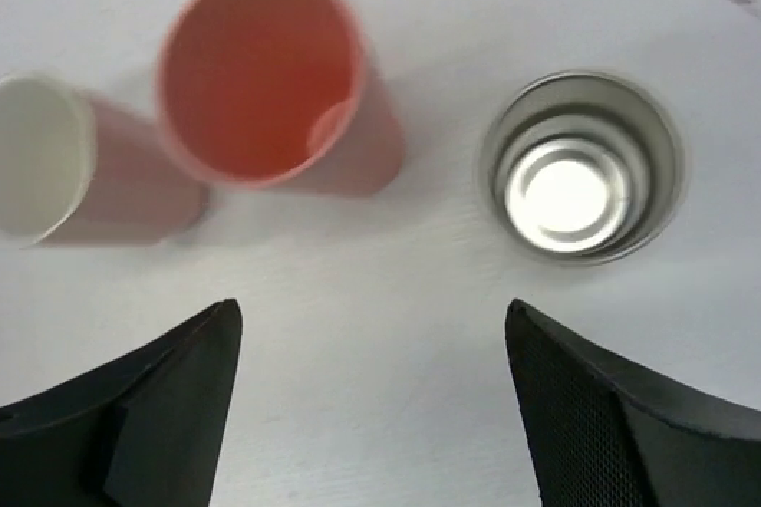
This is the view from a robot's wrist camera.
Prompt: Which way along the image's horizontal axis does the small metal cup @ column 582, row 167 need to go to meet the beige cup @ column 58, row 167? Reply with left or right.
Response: Left

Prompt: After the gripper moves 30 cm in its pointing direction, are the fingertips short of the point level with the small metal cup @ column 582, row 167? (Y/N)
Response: N

